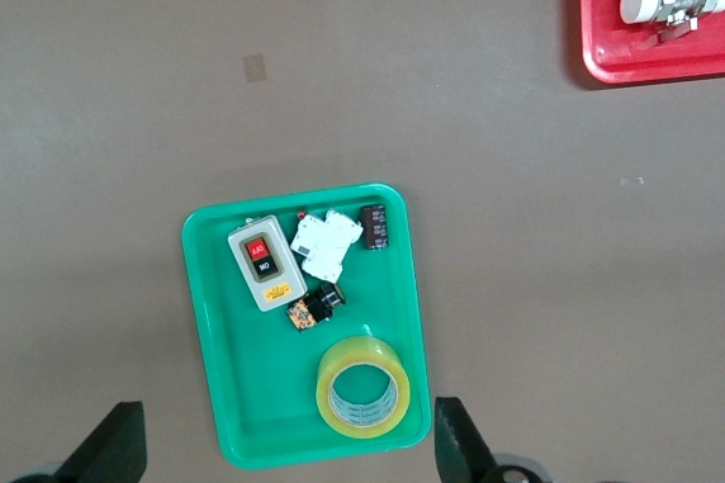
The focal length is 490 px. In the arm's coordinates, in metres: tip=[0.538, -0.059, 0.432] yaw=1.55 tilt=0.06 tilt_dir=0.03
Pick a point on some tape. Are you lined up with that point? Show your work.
Tape: pixel (360, 349)
Spot straight below the gripper: (313, 227)
Gap right in the image ≈ 0.052 m
Gap up in the image ≈ -0.143 m
Image right, in the arm's axes = (cos(yaw), sin(yaw)) = (cos(1.55), sin(1.55)) = (0.021, 1.000)
Image up, in the arm's axes = (-sin(yaw), cos(yaw)) = (-1.000, 0.021)
Move = gap right × image right + gap up × image up = 0.052 × (0.021, 1.000) + (-0.143) × (-1.000, 0.021) = (0.144, 0.049) m
Goal = tip + move = (0.538, -0.059) + (0.144, 0.049) = (0.682, -0.010) m
Length of the move = √(0.144² + 0.049²) = 0.152 m
Lined up (within 0.02 m)? 0.152 ≥ 0.02, so no
